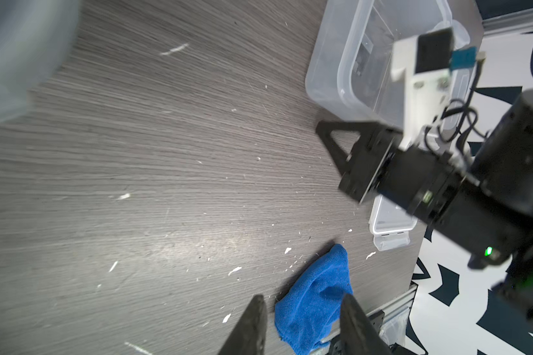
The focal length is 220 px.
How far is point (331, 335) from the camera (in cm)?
41.6
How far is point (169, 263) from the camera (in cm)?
20.5
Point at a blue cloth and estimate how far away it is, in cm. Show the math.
Position in the image: (307, 311)
Edges: (286, 341), (348, 270)
Size in pixels = √((348 − 286)² + (341 − 270)²) = 94 px
Physical size ≈ 14.1 cm
Distance from the camera = focal length × physical size ÷ size in pixels = 220 × 14.1 ÷ 94 = 33.0 cm
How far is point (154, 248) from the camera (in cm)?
19.5
